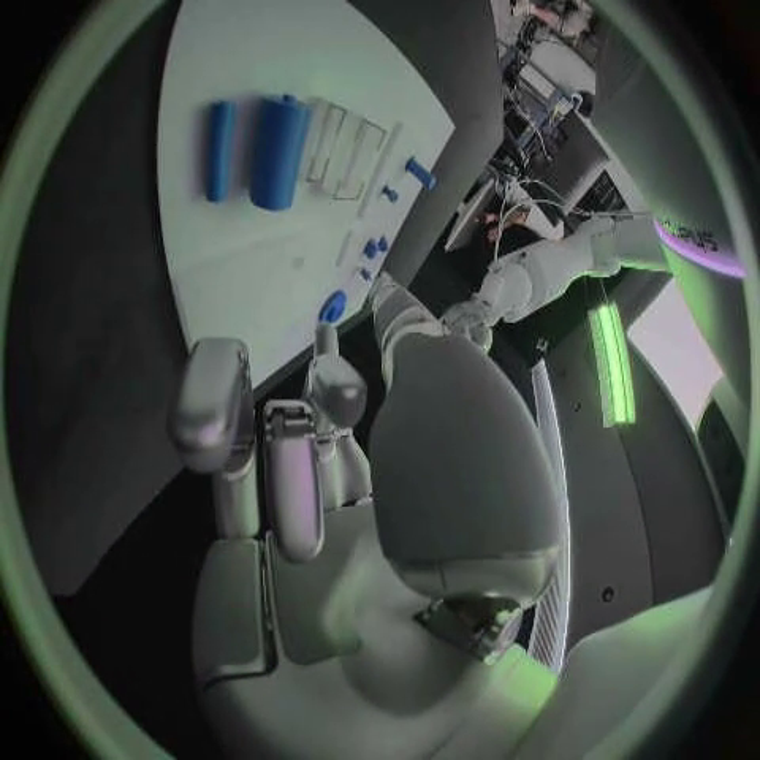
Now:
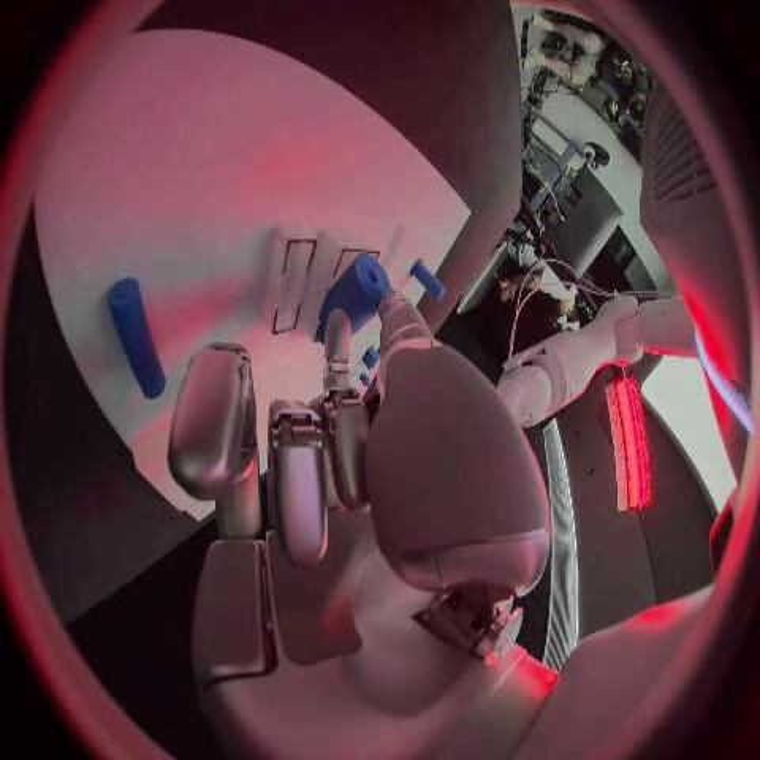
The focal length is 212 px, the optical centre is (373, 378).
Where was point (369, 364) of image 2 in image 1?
[370, 255]
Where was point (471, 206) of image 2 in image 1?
[455, 122]
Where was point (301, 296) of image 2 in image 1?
[330, 154]
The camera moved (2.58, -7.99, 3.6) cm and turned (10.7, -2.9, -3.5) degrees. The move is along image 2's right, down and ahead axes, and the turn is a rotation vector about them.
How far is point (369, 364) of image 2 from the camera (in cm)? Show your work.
Match in image 1: (370, 255)
Lens distortion: too large to triangulate
Estimated depth ≈ 29.3 cm
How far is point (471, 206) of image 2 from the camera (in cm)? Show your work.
Match in image 1: (455, 122)
Lens distortion: too large to triangulate
Estimated depth ≈ 24.3 cm
